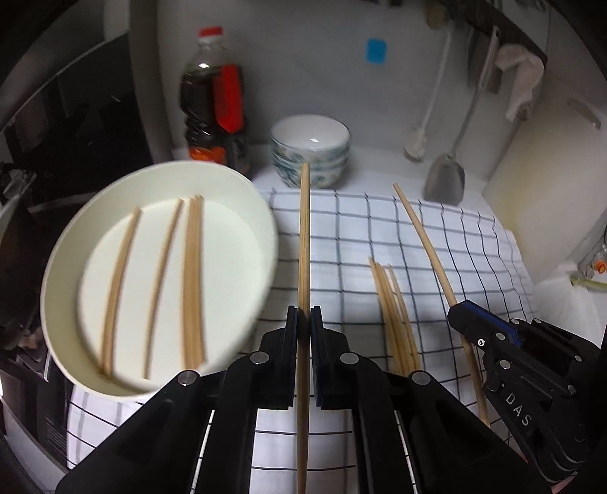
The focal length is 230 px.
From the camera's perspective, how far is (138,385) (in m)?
0.151

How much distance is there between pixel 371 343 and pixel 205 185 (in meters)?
0.281

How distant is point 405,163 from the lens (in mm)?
415

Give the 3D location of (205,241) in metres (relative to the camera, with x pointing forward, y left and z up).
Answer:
(0.258, 0.117, 0.015)

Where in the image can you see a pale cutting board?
[539,198]

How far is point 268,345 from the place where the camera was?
89 millimetres

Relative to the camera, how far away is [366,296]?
262 mm

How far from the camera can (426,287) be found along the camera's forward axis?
0.276 meters

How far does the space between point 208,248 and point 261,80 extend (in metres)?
0.280

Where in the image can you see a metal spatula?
(446, 181)

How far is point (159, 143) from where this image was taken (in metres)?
0.320

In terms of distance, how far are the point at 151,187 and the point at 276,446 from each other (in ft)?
1.144

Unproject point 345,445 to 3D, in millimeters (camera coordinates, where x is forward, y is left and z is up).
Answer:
(160, -38, -178)

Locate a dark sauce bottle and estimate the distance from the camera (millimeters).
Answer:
[213, 103], 244 millimeters

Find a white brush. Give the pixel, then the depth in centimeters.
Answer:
[421, 141], 36.1 centimeters

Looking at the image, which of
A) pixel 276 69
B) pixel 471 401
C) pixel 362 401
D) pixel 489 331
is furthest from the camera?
pixel 276 69

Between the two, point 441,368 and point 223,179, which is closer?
point 441,368

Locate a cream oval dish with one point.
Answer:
(68, 243)

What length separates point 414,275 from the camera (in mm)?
286

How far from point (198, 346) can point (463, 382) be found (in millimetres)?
294

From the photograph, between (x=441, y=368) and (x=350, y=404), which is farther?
(x=441, y=368)

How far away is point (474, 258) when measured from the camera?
0.314 m
